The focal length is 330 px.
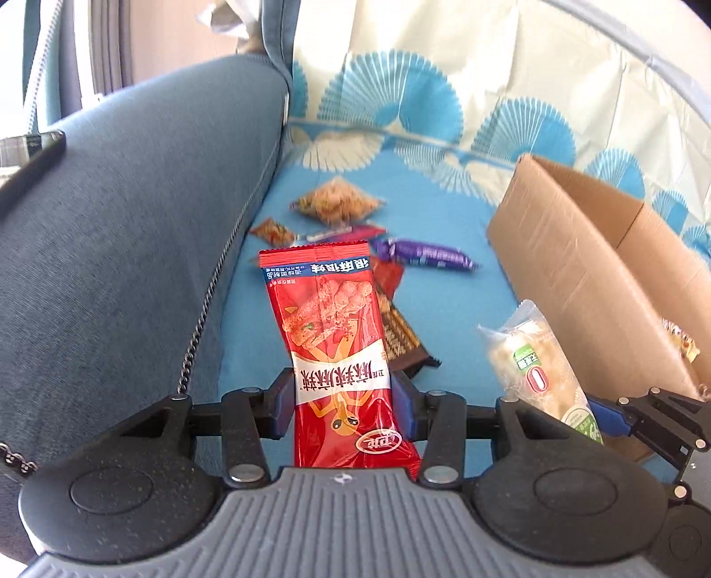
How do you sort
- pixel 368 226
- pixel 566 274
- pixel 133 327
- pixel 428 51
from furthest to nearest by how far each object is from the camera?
1. pixel 428 51
2. pixel 368 226
3. pixel 566 274
4. pixel 133 327

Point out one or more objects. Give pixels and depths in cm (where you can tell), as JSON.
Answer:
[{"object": "blue sofa armrest", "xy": [133, 222], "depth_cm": 13.7}, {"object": "dark phone", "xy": [31, 169]}, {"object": "cardboard box", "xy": [577, 266], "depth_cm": 23.8}, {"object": "red snack packet", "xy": [331, 329], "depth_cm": 16.0}]

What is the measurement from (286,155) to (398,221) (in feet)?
0.80

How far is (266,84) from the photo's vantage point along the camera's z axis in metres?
0.38

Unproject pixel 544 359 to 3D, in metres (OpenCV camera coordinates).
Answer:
(0.113, 0.036, 0.162)

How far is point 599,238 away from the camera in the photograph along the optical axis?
0.21m

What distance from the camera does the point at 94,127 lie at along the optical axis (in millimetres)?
144

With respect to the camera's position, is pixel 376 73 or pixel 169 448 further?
pixel 376 73

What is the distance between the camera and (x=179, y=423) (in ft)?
0.25

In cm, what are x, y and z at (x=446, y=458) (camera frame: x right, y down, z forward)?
(2.2, 3.6, 6.5)

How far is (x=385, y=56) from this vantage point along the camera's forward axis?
0.46 m

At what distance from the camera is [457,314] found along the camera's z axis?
311 mm

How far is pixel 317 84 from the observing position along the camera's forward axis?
18.97 inches

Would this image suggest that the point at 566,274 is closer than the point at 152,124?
No

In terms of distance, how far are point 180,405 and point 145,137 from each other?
0.572 feet

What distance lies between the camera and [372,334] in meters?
0.16

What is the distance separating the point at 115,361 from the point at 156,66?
87.8 cm

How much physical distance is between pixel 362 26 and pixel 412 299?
18.88 inches
